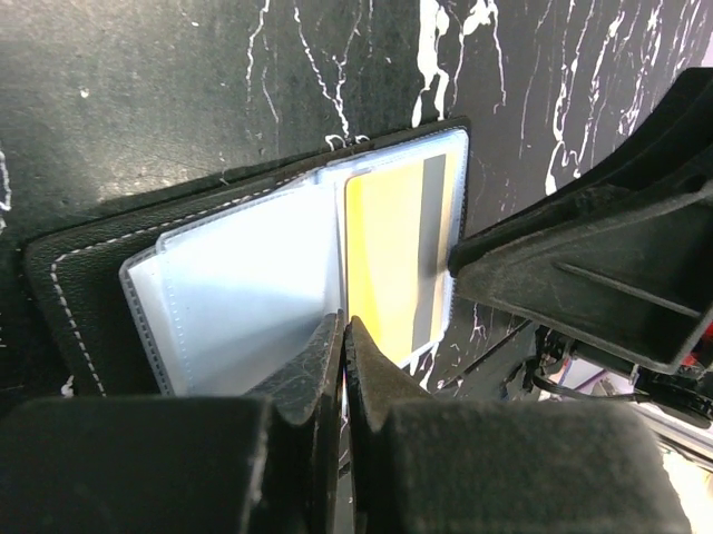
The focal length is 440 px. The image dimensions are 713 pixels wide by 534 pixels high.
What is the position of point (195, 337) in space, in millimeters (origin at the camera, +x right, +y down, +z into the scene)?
(-38, 17, 108)

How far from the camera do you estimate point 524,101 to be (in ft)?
0.707

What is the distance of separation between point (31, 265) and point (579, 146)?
1.028ft

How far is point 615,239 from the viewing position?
0.498 feet

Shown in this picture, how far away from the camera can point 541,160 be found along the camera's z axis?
0.254 meters

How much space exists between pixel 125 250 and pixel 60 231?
0.042ft

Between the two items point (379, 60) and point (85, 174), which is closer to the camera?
point (85, 174)

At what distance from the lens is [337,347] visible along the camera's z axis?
0.113 metres

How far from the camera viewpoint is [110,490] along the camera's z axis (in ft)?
0.098

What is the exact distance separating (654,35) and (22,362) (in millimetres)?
434

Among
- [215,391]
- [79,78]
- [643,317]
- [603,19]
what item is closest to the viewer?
[79,78]

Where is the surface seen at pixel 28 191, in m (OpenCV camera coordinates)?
(-0.062, -0.015, 0.083)

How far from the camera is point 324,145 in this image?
132 mm

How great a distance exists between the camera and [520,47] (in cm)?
19.7

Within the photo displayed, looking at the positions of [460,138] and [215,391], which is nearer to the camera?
[215,391]

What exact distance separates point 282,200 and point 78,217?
4.8cm

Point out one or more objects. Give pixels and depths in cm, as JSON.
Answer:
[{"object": "gold-orange credit card", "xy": [384, 256], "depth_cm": 15.6}]

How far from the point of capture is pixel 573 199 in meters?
0.171
